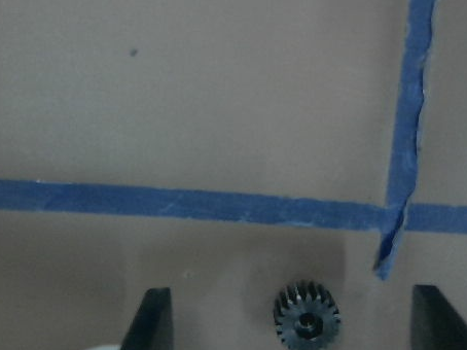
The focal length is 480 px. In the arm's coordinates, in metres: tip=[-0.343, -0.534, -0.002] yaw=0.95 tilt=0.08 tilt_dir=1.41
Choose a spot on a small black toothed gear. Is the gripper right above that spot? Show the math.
Small black toothed gear: pixel (306, 311)
Going straight down, the gripper lands at: (289, 303)
Gap right in the image ~ 0.005 m
Gap up in the image ~ -0.002 m
Image right, in the arm's axes = (cos(yaw), sin(yaw)) = (cos(0.95), sin(0.95)) = (0.582, 0.813)
Image up, in the arm's axes = (-sin(yaw), cos(yaw)) = (-0.813, 0.582)
Move = gap right * image right + gap up * image up = 0.005 * (0.582, 0.813) + (-0.002) * (-0.813, 0.582) = (0.005, 0.003) m
Goal = tip + move = (-0.343, -0.534) + (0.005, 0.003) = (-0.338, -0.531) m
Length of the move = sqrt(0.005**2 + 0.003**2) = 0.006 m
Lined up (within 0.02 m)? 0.006 < 0.02, so yes
